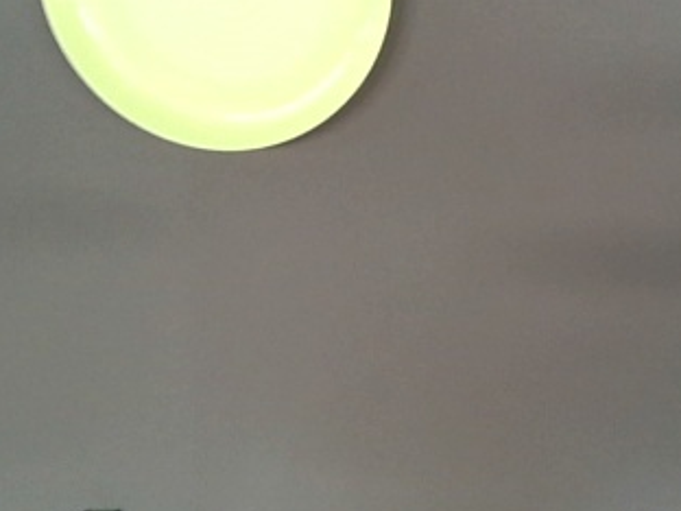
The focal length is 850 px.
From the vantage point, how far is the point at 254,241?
1.739ft

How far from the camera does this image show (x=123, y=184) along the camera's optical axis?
0.52 m

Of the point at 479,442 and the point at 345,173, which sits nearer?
the point at 345,173

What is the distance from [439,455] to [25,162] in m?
0.33

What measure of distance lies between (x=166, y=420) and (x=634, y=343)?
31.6cm

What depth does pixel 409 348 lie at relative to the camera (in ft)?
1.81

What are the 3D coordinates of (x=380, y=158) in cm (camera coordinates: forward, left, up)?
(50.1, -2.5, 5.8)

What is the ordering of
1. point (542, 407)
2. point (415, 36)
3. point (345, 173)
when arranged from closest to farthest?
1. point (415, 36)
2. point (345, 173)
3. point (542, 407)

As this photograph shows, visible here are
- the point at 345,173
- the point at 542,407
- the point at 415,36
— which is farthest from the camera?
the point at 542,407

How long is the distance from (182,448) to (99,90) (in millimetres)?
252

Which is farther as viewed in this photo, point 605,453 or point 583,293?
point 605,453

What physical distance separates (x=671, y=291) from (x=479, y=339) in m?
0.13

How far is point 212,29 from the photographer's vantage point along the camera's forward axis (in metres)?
0.48

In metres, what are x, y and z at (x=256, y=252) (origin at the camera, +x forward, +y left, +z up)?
(0.533, 0.050, 0.002)

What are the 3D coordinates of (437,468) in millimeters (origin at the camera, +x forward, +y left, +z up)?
(587, -68, -148)

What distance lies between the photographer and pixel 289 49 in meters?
0.48

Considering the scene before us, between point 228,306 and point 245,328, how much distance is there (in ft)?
0.06

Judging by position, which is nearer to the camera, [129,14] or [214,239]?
[129,14]

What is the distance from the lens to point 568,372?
0.55m

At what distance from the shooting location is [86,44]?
1.577 feet

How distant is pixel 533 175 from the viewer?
496 mm

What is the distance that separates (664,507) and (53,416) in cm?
42.9

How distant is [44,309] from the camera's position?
0.56 metres
